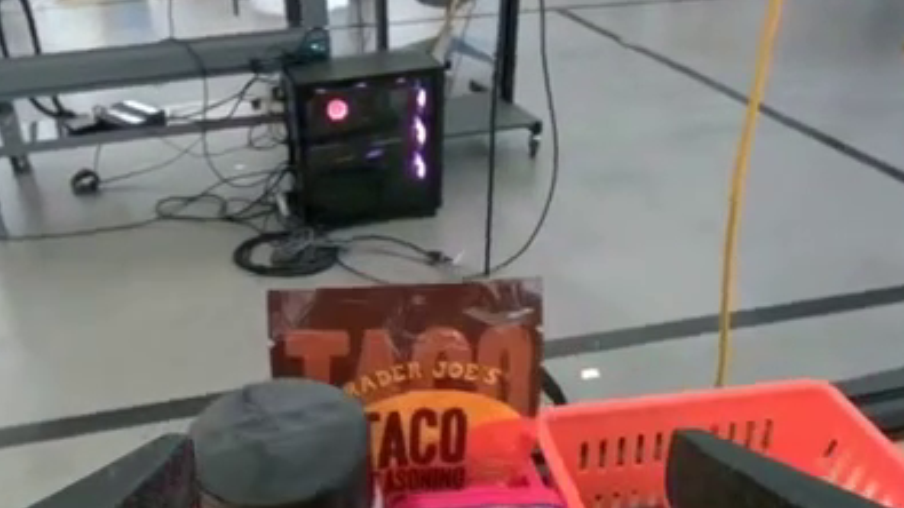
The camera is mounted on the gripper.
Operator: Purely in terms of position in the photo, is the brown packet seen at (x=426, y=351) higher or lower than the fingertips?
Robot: higher
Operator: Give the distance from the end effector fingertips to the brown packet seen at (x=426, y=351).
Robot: 10.3 cm
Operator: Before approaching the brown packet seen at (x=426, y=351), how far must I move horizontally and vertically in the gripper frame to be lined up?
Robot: 0.9 cm to the right, 2.3 cm down
